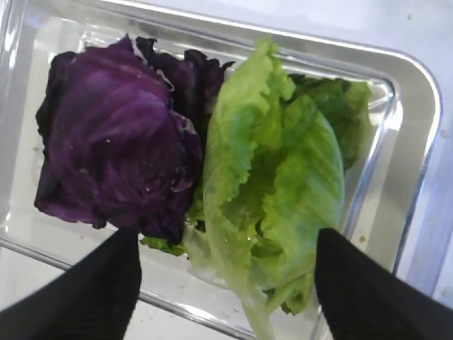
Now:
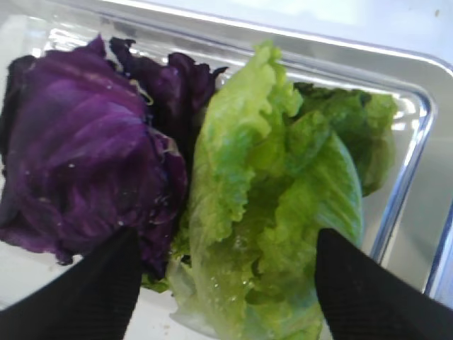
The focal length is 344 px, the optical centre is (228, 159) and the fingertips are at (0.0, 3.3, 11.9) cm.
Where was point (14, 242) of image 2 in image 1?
[52, 213]
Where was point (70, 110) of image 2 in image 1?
[107, 96]
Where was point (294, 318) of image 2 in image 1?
[291, 266]
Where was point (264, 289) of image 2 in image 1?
[265, 245]
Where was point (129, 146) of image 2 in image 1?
[155, 125]
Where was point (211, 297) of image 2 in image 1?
[222, 250]
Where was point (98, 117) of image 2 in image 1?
[130, 101]
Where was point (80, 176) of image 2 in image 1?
[114, 150]
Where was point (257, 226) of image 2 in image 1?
[260, 193]
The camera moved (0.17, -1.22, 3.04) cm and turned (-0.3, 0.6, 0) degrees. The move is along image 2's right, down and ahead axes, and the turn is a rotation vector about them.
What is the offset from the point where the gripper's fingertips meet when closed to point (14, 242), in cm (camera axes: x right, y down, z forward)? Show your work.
Match in image 1: (52, 213)
Lens distortion: small
With the camera's turn undone = (52, 213) rotated by (0.3, -0.6, 0) degrees = (48, 211)
Parallax in x = 48 - 14 = 34 px
Pixels from centre = 48 - 228 = -180 px
Depth = (focal length * move right - pixels from centre * move ahead) / parallax = (344 * 0.17 - (-180) * 3.04) / 34 = (58.48 - (-547.2)) / 34 = 605.68 / 34 = 17.8 cm
Right of the camera ≈ -10.9 cm
Down from the camera ≈ 4.2 cm
From the fingertips = (right, down, depth) - fingertips = (-10.9, 4.2, 17.8) - (0.0, 3.3, 11.9) = (-10.9, 0.9, 5.9) cm
Between the fingers? no
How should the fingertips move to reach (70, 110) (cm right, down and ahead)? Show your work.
Match in image 1: (107, 96)
Lens distortion: small
With the camera's turn undone = (107, 96) rotated by (0.3, -0.6, 0) degrees = (103, 94)
Parallax in x = 103 - 70 = 33 px
Pixels from centre = 103 - 228 = -125 px
Depth = (focal length * move right - pixels from centre * move ahead) / parallax = (344 * 0.17 - (-125) * 3.04) / 33 = (58.48 - (-380)) / 33 = 438.48 / 33 = 13.3 cm
Right of the camera = (x - centre x) * depth / focal length = (70 - 228) * 13.3 / 344 = -6.1 cm
Down from the camera = (y - centre y) * depth / focal length = (110 - 159) * 13.3 / 344 = -1.9 cm
From the fingertips = (right, down, depth) - fingertips = (-6.1, -1.9, 13.3) - (0.0, 3.3, 11.9) = (-6.1, -5.2, 1.4) cm
Between the fingers? no
